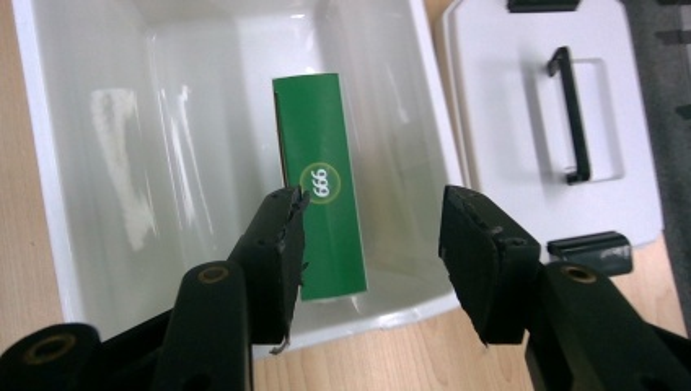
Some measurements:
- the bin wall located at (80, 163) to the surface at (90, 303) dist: 6 cm
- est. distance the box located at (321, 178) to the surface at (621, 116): 31 cm
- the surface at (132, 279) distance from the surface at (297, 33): 22 cm
